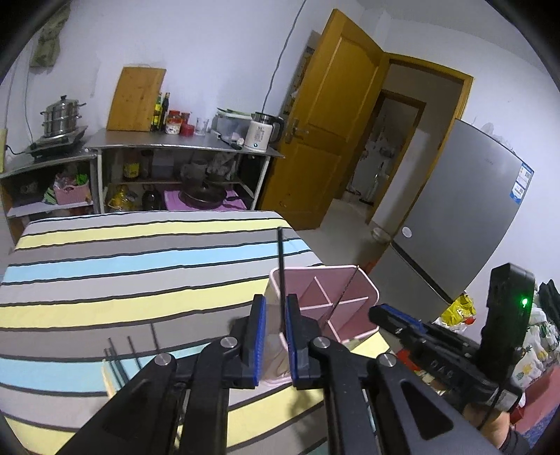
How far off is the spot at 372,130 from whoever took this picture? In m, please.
2.949
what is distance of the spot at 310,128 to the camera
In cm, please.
138.2
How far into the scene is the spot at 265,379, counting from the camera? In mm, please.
254
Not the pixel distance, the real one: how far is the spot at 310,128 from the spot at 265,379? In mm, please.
1548
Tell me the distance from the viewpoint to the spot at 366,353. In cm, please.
33.7
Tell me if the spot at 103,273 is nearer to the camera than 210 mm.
no
